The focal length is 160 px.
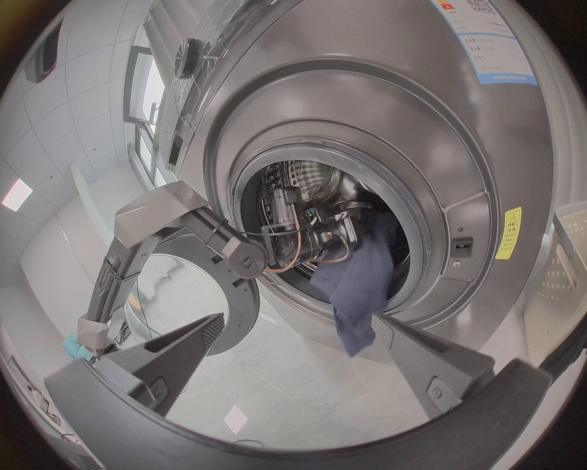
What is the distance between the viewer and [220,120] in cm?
16.7

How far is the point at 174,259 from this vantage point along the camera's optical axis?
0.304 m

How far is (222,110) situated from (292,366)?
29.63 inches

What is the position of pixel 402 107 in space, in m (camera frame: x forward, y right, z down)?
(0.081, 0.078, -0.091)

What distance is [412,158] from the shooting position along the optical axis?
0.101 meters

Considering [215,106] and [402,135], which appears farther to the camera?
[215,106]

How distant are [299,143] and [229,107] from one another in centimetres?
10.0

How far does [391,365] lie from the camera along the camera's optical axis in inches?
14.07

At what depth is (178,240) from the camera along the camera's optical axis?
299 mm

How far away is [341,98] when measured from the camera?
0.100 meters

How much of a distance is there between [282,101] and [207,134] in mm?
134

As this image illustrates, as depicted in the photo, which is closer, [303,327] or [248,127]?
[248,127]

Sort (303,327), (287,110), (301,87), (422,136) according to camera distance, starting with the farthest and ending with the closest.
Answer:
(303,327)
(287,110)
(301,87)
(422,136)

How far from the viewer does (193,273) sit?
32.0 cm

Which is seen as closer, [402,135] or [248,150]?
[402,135]

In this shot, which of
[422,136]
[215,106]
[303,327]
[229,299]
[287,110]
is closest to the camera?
[422,136]

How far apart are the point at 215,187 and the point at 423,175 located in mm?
310

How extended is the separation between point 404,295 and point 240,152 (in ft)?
0.971

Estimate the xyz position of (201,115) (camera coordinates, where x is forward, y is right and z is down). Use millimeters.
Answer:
(169, -129, -165)

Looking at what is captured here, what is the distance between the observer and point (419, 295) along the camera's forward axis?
0.170 meters

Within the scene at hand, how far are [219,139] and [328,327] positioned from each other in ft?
1.547

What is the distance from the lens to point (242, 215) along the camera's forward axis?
286mm

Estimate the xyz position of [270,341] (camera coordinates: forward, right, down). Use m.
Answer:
(0.651, -0.111, 0.501)
